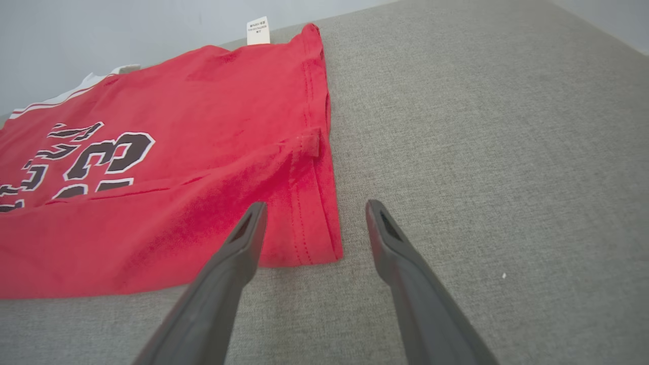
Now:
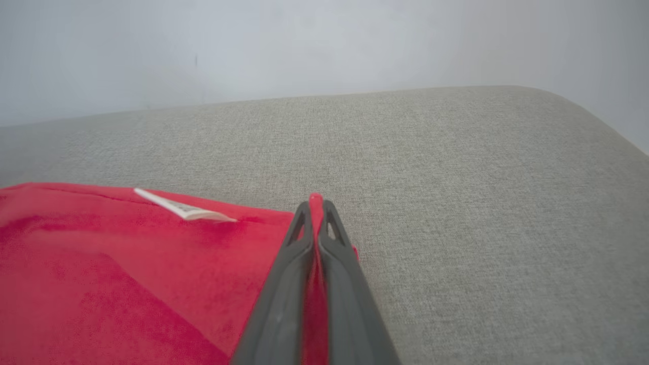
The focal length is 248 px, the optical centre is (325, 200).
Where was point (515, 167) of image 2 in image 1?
[452, 31]
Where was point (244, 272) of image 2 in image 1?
[264, 105]
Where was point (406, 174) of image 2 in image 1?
[370, 46]
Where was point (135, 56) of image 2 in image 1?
[149, 18]
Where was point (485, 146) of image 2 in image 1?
[432, 23]
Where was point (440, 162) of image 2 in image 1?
[396, 37]
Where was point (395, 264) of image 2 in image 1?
[360, 89]
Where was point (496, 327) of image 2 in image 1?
[422, 105]
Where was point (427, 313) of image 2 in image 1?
[378, 105]
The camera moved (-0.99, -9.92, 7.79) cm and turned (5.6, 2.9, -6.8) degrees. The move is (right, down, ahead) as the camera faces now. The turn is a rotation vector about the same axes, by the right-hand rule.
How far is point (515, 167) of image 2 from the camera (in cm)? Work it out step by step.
Same point in image 1: (452, 31)
Lens distortion: small
Without the rotation = (452, 31) rotated by (-5.6, -2.9, 6.8) degrees = (446, 82)
Shift in y = 82 − 167 = -85 px
Pixels from centre = 82 − 200 = -118 px
Depth = (focal length × move down − pixels from centre × move ahead) ÷ shift = (248 × (-9.92) − (-118) × 7.79) ÷ (-85) = (-2460.16 − (-919.22)) ÷ (-85) = -1540.94 ÷ (-85) = 18.1 cm
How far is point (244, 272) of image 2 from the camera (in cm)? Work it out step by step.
Same point in image 1: (264, 105)
Lens distortion: small
Without the rotation = (264, 105) rotated by (-5.6, -2.9, 6.8) degrees = (263, 124)
Shift in y = 124 − 272 = -148 px
Pixels from centre = 124 − 200 = -76 px
Depth = (focal length × move down − pixels from centre × move ahead) ÷ shift = (248 × (-9.92) − (-76) × 7.79) ÷ (-148) = (-2460.16 − (-592.04)) ÷ (-148) = -1868.12 ÷ (-148) = 12.6 cm
